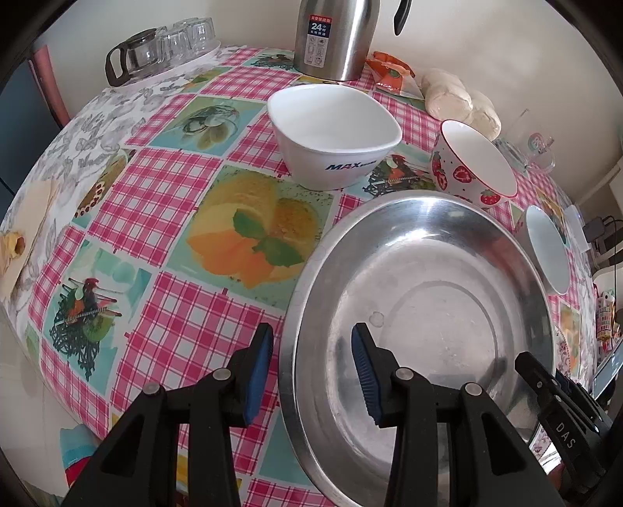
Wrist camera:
I'd like the distance from the camera to point (x=239, y=255). Use cm. Just the number.
Answer:
18.4
Kindly provide the distance between point (x=229, y=105) and point (x=239, y=255). Use cm. Just the number.
Answer:
22.7
Of point (x=309, y=445) and point (x=153, y=412), which sits deeper in the scene?
Answer:
point (x=309, y=445)
Point (x=229, y=105) — depth in cm? Just the number.
Answer:
25.5
Depth reading at point (x=285, y=249) in cm? Just the number.
Answer:
19.1
Tell me the distance from the camera to point (x=133, y=175). Use cm. Just the number.
Answer:
20.1
